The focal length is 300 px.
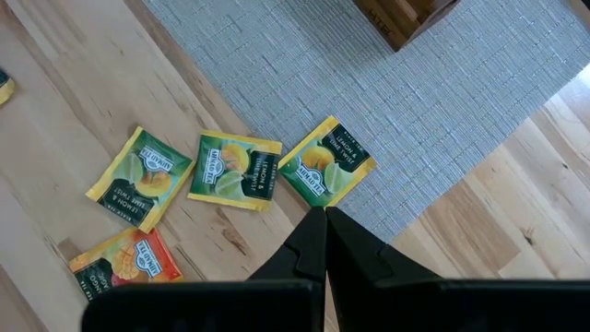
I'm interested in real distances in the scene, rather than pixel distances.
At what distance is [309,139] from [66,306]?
25.8cm

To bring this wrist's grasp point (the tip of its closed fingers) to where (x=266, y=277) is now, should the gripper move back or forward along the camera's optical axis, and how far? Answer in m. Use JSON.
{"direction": "back", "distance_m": 0.051}

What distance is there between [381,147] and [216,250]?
0.607ft

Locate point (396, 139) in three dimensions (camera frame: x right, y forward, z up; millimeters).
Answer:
(95, 298, 26)

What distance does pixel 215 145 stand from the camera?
0.277m

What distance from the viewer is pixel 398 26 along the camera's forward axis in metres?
0.282

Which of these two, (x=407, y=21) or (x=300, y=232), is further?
(x=407, y=21)

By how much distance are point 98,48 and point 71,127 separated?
3.14 inches

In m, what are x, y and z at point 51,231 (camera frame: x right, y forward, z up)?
(-0.221, 0.260, -0.058)

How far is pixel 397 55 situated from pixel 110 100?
0.286m

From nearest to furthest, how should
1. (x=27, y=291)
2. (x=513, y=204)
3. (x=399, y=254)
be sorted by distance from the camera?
(x=399, y=254) → (x=27, y=291) → (x=513, y=204)

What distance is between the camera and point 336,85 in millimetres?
299

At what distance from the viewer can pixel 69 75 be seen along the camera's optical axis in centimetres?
27.7

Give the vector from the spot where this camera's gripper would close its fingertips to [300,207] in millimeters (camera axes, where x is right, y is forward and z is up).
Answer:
(-11, 173, -21)

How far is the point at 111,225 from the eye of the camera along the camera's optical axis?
265 mm

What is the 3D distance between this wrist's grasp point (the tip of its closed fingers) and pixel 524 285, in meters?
0.076

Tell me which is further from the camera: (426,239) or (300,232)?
(426,239)

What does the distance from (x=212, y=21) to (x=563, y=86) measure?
14.96 inches

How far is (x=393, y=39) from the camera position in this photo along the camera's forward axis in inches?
11.80

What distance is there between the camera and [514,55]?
32.1cm

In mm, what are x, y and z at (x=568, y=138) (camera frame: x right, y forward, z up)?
(286, 316, 29)

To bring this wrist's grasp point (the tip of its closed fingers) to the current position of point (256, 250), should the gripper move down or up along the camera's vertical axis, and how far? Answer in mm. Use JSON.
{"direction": "down", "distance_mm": 59}

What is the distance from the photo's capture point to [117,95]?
27.9cm

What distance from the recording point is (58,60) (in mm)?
277

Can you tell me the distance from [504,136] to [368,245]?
0.312 metres

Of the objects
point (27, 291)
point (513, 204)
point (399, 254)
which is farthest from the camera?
point (513, 204)

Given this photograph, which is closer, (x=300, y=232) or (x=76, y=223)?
(x=300, y=232)
